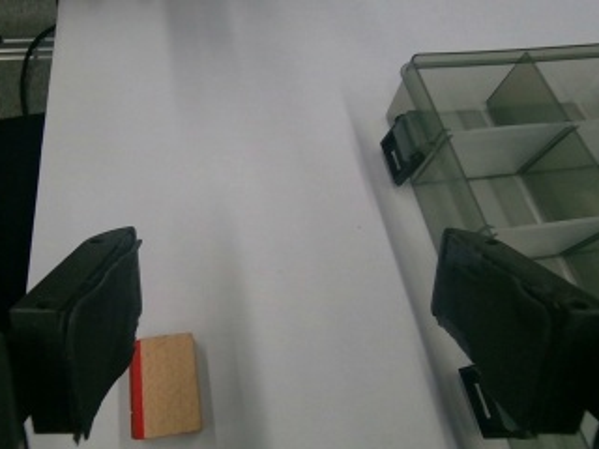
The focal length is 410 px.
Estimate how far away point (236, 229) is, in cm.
19.8
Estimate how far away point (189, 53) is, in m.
0.251
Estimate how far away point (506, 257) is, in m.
0.077
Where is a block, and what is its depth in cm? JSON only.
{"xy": [163, 373], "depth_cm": 15.2}
